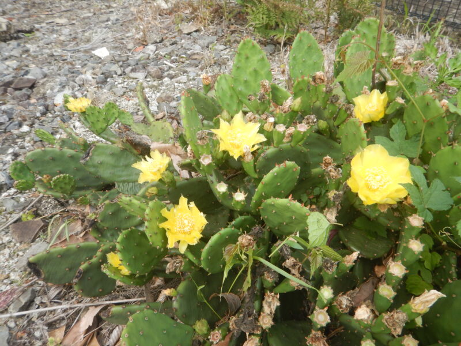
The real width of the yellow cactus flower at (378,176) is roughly 7.1 cm.
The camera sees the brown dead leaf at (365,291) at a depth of 54.5 cm.
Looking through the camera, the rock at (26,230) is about 77.0 cm away.
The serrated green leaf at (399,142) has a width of 5.4 cm.
